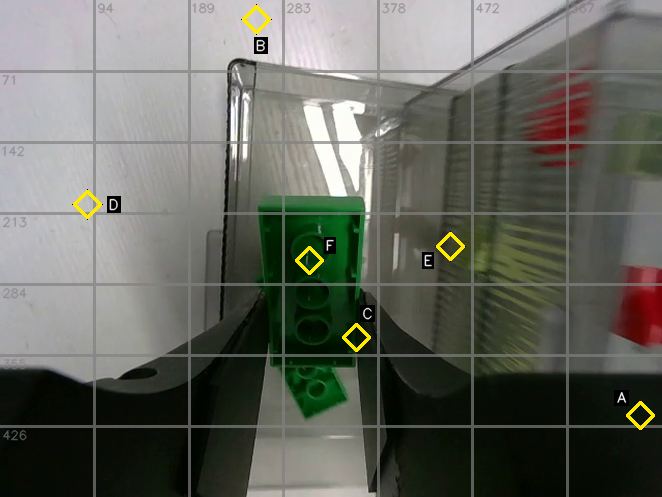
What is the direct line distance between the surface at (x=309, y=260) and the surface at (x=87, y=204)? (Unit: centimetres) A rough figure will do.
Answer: 19 cm
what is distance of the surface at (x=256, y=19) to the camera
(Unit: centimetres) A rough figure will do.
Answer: 24 cm
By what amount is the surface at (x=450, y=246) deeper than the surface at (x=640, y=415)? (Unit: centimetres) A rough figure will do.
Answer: 18 cm
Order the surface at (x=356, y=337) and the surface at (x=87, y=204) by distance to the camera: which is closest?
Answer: the surface at (x=356, y=337)
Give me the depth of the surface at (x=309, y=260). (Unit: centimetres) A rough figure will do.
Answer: 13 cm
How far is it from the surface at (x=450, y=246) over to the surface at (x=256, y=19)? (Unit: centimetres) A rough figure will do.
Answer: 18 cm
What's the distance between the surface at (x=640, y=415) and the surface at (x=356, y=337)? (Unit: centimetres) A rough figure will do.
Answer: 12 cm
